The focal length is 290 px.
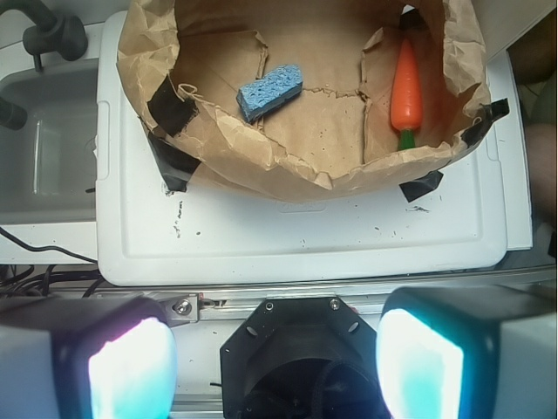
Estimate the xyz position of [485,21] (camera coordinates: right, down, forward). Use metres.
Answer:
(0.212, -0.185, 0.247)

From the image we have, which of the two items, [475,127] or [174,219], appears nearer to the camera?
[475,127]

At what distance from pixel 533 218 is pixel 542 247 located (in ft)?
0.108

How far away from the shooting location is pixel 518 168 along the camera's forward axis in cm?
27.9

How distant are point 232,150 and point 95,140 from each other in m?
0.206

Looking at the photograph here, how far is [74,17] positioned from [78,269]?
0.267 metres

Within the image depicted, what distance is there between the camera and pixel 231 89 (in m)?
0.283

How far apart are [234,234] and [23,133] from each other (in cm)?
26.8

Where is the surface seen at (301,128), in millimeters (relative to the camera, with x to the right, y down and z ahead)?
(36, -84, 284)

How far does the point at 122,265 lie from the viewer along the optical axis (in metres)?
0.276

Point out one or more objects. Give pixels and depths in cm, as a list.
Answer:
- white lid [305, 236]: 27.6 cm

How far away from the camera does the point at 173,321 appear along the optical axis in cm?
26.9

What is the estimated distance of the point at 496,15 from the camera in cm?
23.5

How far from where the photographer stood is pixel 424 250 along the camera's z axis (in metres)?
0.272

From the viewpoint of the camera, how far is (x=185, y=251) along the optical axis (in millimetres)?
277

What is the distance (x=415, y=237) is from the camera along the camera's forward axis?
0.274 metres

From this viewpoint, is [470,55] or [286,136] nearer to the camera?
[470,55]

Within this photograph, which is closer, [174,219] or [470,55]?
[470,55]
